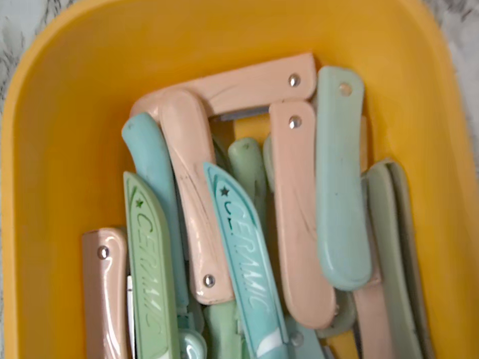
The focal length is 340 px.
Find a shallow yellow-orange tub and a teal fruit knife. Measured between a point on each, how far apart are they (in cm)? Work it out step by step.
Shallow yellow-orange tub: pixel (152, 34), depth: about 14.6 cm
Teal fruit knife: pixel (253, 283), depth: about 14.8 cm
Difference across the image: about 10.9 cm
Depth difference = 14.8 - 14.6 = 0.2 cm
Total distance = sqrt(difference across the image^2 + depth difference^2) = sqrt(10.9^2 + 0.2^2) = 10.9 cm
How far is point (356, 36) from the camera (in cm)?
14.6
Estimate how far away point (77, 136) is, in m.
0.157
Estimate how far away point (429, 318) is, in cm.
13.6
